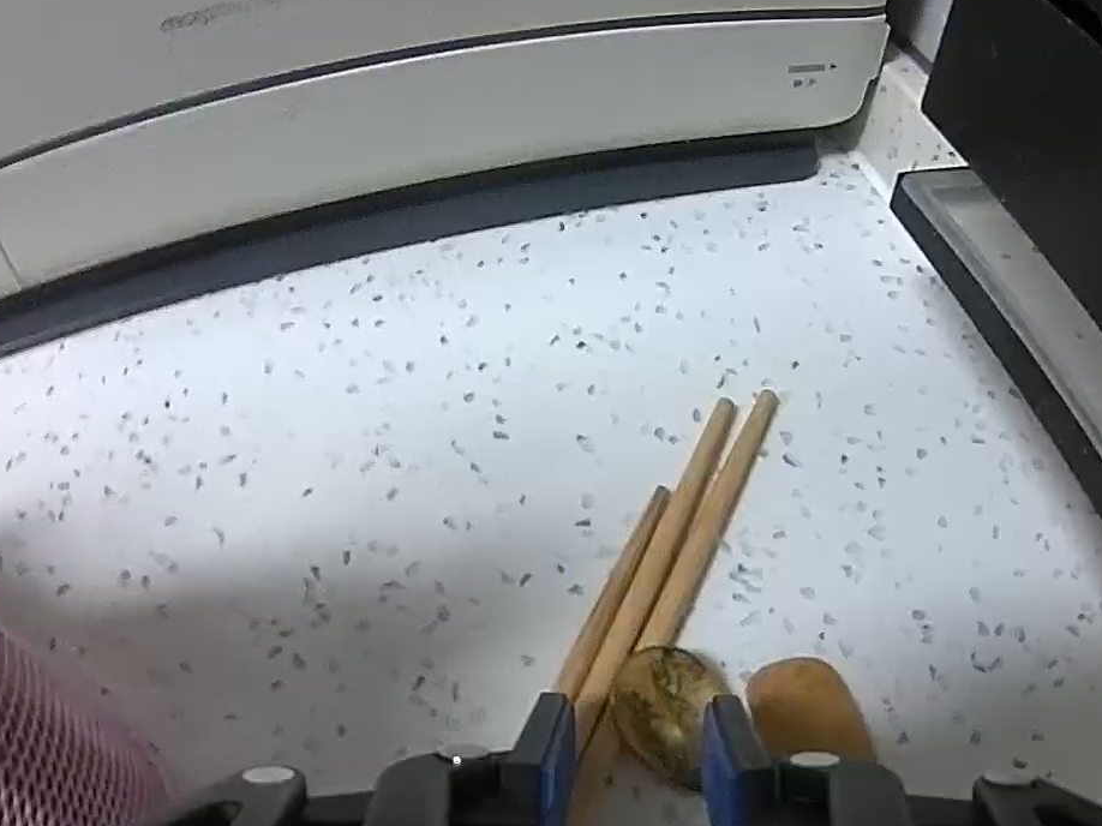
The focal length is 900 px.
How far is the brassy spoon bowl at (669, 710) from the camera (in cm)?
19.2
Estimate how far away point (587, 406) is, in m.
0.240
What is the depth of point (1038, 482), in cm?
23.8
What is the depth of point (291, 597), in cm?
20.3
